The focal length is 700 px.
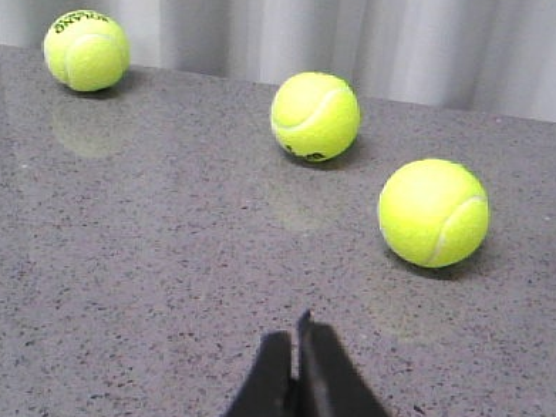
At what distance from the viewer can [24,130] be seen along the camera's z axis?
0.540 meters

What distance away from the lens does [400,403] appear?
1.136 feet

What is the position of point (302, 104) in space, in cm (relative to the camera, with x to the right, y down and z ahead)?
(1.7, -7.5, 50.2)

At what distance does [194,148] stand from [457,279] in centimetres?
22.4

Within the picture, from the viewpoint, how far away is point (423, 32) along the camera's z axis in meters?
0.618

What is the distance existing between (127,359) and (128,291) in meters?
0.052

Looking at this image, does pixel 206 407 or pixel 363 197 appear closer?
pixel 206 407

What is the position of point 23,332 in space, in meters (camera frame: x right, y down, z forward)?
(-0.130, 0.063, 0.365)

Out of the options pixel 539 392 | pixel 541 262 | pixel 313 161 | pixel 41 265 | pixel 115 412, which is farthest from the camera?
pixel 313 161

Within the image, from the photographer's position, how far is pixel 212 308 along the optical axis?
391mm

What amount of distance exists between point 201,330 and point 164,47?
1.141 ft

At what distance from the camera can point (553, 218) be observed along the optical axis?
1.637ft

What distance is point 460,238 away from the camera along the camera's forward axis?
408 millimetres

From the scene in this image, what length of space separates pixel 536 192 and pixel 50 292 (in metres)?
0.354

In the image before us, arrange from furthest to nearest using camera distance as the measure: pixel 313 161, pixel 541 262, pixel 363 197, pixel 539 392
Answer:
pixel 313 161, pixel 363 197, pixel 541 262, pixel 539 392

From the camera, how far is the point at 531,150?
0.587 meters

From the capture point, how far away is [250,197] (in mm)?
488

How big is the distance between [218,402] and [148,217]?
158mm

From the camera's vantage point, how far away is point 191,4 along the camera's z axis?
63.6cm

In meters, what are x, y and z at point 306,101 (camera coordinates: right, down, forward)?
(0.021, -0.077, 0.502)

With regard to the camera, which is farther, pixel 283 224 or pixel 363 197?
pixel 363 197

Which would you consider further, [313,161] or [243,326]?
[313,161]

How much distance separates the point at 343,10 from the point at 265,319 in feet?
1.150
